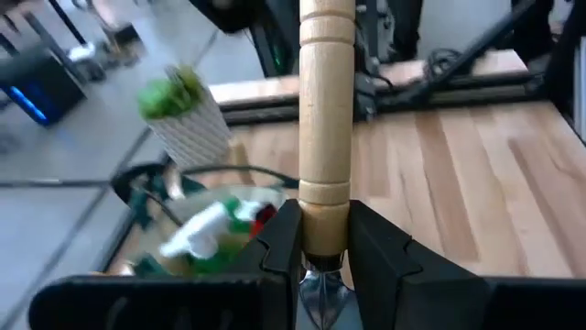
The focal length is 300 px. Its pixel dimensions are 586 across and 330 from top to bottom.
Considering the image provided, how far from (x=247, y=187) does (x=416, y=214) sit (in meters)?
0.248

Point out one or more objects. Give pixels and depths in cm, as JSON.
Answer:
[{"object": "green spray bottle", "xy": [215, 233], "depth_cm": 30.3}]

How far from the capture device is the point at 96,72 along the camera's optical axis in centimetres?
348.2

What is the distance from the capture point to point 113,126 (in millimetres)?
2648

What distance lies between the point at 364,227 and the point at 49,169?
119.96 inches

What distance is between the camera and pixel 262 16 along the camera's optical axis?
21.0 centimetres

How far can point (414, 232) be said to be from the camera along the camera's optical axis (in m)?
0.410

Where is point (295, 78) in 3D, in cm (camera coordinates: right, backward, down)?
(0.1, -75.4, -22.6)

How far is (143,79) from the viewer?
320.6 centimetres

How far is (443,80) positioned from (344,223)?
527mm

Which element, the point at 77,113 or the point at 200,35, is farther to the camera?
the point at 200,35

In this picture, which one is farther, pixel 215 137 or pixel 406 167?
pixel 215 137

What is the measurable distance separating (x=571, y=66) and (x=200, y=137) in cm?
63.0

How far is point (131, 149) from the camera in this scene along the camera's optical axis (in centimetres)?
230.5

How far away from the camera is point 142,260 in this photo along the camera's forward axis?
0.963ft

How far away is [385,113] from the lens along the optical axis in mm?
594

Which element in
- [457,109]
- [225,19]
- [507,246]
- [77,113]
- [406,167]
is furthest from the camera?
[77,113]

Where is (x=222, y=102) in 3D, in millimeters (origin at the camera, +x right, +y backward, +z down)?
(-182, -741, -163)
